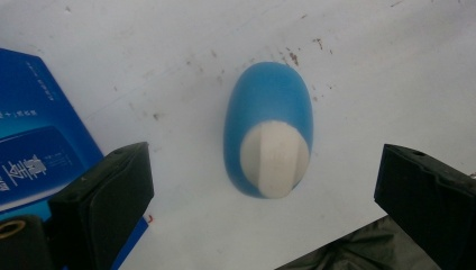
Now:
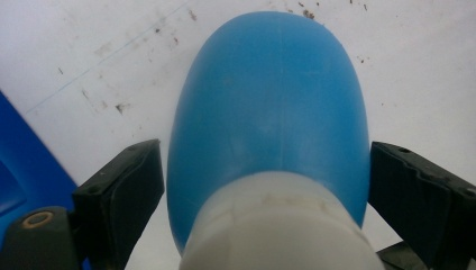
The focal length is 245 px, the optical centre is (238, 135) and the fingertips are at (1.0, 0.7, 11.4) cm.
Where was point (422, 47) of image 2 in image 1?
[371, 79]
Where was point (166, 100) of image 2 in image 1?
[191, 112]
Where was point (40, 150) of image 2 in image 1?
[93, 147]
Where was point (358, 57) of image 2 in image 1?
[328, 85]
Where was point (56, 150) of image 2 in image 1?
[104, 148]
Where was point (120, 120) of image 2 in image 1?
[155, 126]
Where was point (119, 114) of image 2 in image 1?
[155, 121]
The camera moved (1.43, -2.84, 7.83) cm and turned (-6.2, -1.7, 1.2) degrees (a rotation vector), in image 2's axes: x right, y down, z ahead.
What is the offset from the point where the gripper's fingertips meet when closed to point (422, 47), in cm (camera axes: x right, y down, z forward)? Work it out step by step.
In image 1: (371, 79)
Lens distortion: small
Without the rotation = (371, 79) rotated by (6.2, 1.7, -1.2) degrees = (384, 46)
Disparity in x = 384 - 422 = -38 px
Pixels from centre = 384 - 238 = 146 px
Depth = (focal length × move right - pixels from centre × move ahead) / disparity = (245 × 1.43 - 146 × 7.83) / (-38) = (350.35 - 1143.18) / (-38) = -792.83 / (-38) = 20.9 cm
Right of the camera ≈ 16.0 cm
Down from the camera ≈ -7.5 cm
From the fingertips = (right, down, depth) - fingertips = (16.0, -7.5, 20.9) - (1.0, 0.7, 11.4) = (15.0, -8.2, 9.5) cm
Between the fingers? no
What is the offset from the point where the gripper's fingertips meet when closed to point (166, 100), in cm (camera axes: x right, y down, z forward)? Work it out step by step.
In image 1: (191, 112)
Lens distortion: small
Without the rotation = (191, 112) rotated by (6.2, 1.7, -1.2) degrees = (197, 86)
Disparity in x = 197 - 166 = 31 px
Pixels from centre = 197 - 238 = -41 px
Depth = (focal length × move right - pixels from centre × move ahead) / disparity = (245 × 1.43 - (-41) × 7.83) / 31 = (350.35 - (-321.03)) / 31 = 671.38 / 31 = 21.7 cm
Right of the camera = (x - centre x) × depth / focal length = (166 - 238) × 21.7 / 245 = -6.4 cm
Down from the camera = (y - centre y) × depth / focal length = (100 - 135) × 21.7 / 245 = -3.1 cm
From the fingertips = (right, down, depth) - fingertips = (-6.4, -3.1, 21.7) - (1.0, 0.7, 11.4) = (-7.4, -3.8, 10.3) cm
Between the fingers? no
